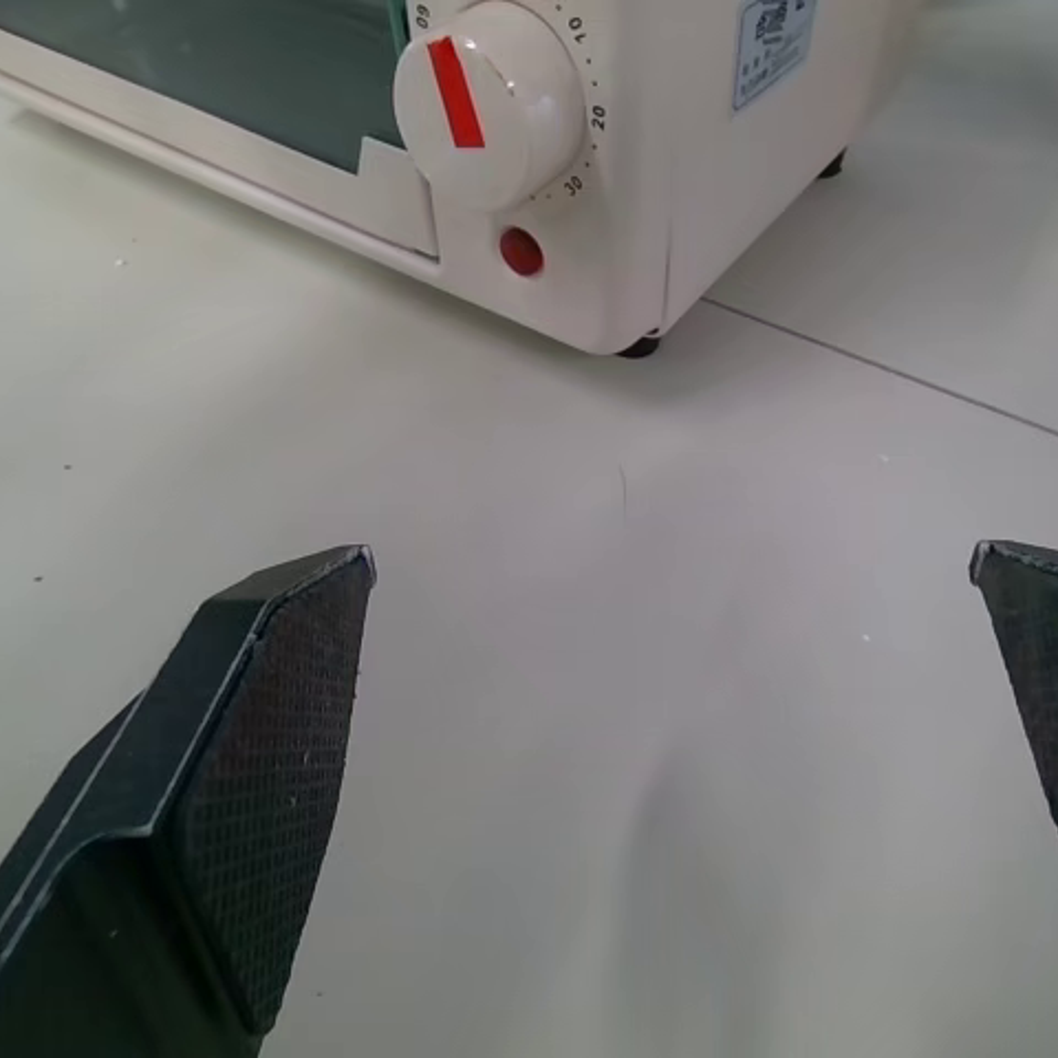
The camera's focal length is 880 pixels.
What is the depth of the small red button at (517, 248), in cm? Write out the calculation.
Physical size ≈ 1.3 cm
Endpoints: (502, 233), (541, 272)
Apparent size = sqrt((541 - 502)^2 + (272 - 233)^2) = 55 px
Depth = focal length * physical size / apparent size = 880 * 1.3 / 55 = 20.8 cm
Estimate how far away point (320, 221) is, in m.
0.250
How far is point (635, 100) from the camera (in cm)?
17.6
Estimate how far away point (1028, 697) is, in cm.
9.0
